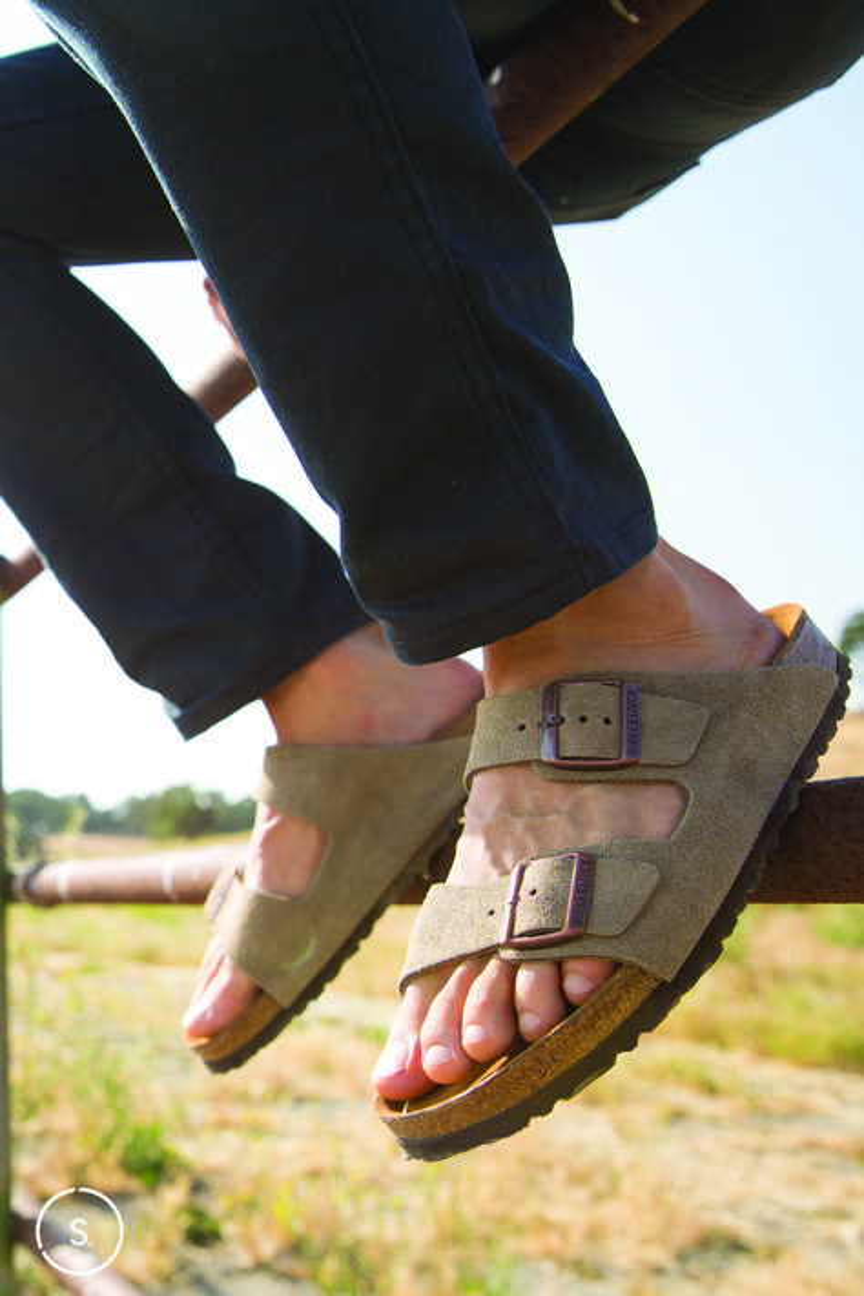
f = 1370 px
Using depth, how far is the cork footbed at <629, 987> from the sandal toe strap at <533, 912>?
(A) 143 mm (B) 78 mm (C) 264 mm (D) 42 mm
D
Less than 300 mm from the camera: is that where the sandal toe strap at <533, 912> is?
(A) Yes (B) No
B
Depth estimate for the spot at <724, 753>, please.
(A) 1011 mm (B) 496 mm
B
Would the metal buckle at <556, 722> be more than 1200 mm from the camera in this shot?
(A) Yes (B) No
B
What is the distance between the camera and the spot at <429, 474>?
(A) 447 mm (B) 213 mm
A
